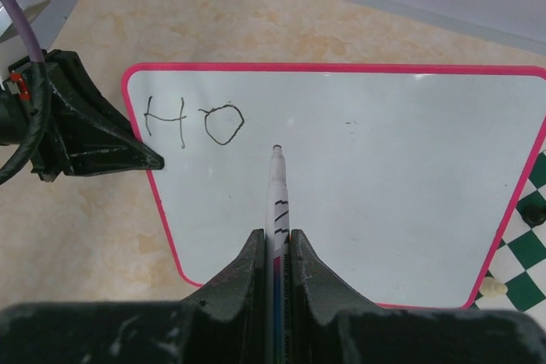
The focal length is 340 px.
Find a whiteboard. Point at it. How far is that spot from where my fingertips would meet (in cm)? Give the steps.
Where the fingertips would meet: pixel (281, 236), depth ≈ 14.9 cm
Whiteboard: pixel (410, 140), depth ≈ 28.3 cm
Ahead = object depth - fingertip depth = 28.3 - 14.9 = 13.4 cm
Right of the fingertips ≈ 10.5 cm
Down from the fingertips ≈ -6.1 cm
Total distance = sqrt(ahead^2 + right^2 + down^2) = sqrt(13.4^2 + 10.5^2 + (-6.1)^2) = 18.1 cm
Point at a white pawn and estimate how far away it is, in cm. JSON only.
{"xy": [493, 288], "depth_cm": 39.3}
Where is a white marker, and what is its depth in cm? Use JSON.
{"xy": [276, 230], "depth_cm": 13.4}
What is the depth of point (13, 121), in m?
0.267
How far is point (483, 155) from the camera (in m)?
0.280
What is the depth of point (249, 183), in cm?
33.1
